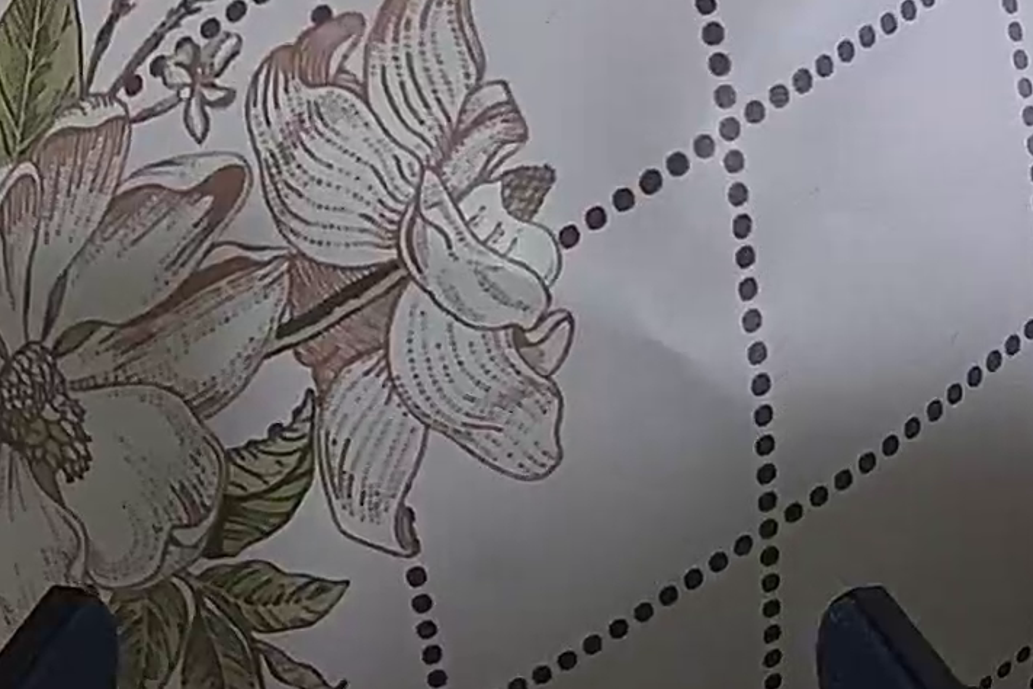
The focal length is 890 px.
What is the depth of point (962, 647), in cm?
13.7
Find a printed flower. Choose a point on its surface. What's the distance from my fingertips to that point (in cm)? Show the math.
Where the fingertips would meet: at (459, 569), depth ≈ 13.1 cm
Printed flower: at (379, 125), depth ≈ 12.8 cm
Ahead = object depth − fingertip depth = 12.8 − 13.1 = -0.3 cm
Right of the fingertips ≈ -1.2 cm
Down from the fingertips ≈ -6.6 cm
Total distance = √(ahead² + right² + down²) = √((-0.3)² + (-1.2)² + (-6.6)²) = 6.7 cm
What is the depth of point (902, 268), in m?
0.129
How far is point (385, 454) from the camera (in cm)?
13.5
